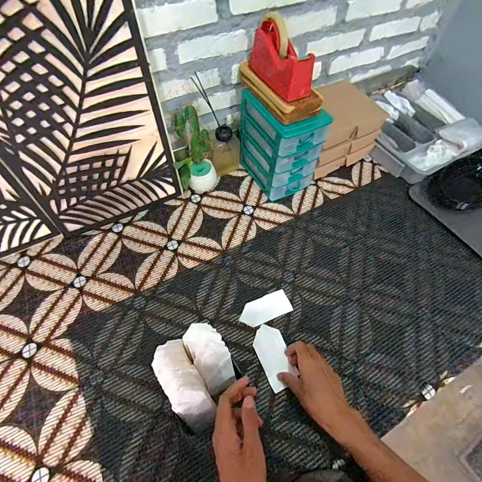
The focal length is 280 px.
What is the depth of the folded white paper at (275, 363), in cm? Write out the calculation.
Edges: (259, 326), (286, 387)
Actual size ≈ 12.7 cm
Apparent size = √((286 − 259)² + (387 − 326)²) = 67 px
Depth = focal length × actual size ÷ apparent size = 280 × 12.7 ÷ 67 = 53.1 cm
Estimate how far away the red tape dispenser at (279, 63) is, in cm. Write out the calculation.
Edges: (255, 30), (309, 93)
Actual size ≈ 17.2 cm
Apparent size = √((309 − 255)² + (93 − 30)²) = 83 px
Depth = focal length × actual size ÷ apparent size = 280 × 17.2 ÷ 83 = 58.0 cm
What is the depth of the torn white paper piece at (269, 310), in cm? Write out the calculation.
Edges: (239, 321), (288, 299)
Actual size ≈ 11.4 cm
Apparent size = √((288 − 239)² + (321 − 299)²) = 54 px
Depth = focal length × actual size ÷ apparent size = 280 × 11.4 ÷ 54 = 59.1 cm
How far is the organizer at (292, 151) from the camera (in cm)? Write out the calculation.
Edges: (243, 89), (303, 189)
Actual size ≈ 29.7 cm
Apparent size = √((303 − 243)² + (189 − 89)²) = 117 px
Depth = focal length × actual size ÷ apparent size = 280 × 29.7 ÷ 117 = 71.1 cm
